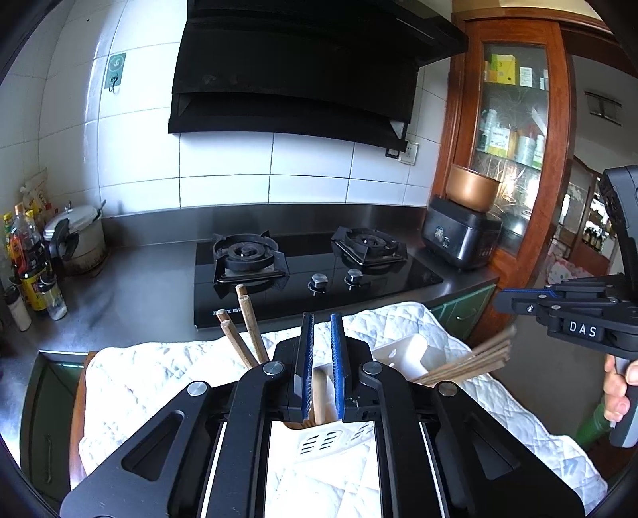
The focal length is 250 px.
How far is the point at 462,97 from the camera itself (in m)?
0.898

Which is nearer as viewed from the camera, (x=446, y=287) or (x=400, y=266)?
(x=446, y=287)

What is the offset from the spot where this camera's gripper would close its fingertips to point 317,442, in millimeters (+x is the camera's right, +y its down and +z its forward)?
(-4, 153, 68)

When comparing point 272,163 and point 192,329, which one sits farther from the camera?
point 272,163

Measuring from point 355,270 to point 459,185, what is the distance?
543mm

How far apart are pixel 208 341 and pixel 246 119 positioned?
0.642 meters

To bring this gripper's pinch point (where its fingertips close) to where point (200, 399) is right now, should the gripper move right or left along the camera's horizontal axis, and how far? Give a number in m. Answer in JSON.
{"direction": "left", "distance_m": 0.037}

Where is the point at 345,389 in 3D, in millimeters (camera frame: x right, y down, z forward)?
(8, 44, 74)

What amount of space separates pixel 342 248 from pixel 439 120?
869mm

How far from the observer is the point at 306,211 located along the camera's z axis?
947 mm

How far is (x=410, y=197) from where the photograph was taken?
3.816ft

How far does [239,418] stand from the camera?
0.055 metres

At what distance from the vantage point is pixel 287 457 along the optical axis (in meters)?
0.217

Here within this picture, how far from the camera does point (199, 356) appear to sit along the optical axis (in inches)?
14.36

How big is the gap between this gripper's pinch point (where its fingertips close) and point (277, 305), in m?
0.452

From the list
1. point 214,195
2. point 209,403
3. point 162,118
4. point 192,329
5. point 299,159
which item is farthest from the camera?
point 299,159

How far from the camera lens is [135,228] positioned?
2.236 feet

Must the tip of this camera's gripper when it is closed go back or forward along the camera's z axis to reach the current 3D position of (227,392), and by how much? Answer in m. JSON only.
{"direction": "back", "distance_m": 0.059}

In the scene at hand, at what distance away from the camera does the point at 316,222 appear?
3.239ft

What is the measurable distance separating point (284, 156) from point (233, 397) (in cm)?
87.6

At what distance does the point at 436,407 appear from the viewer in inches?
2.40

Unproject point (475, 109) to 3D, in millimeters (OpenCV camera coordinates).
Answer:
(751, -726, 864)

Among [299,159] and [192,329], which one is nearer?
[192,329]

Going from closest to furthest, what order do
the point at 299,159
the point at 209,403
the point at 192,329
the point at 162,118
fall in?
the point at 209,403, the point at 192,329, the point at 162,118, the point at 299,159

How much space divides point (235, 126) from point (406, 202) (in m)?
0.872

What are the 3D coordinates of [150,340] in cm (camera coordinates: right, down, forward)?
(-34.8, 16.9, 38.9)

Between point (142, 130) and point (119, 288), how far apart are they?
1.684 feet
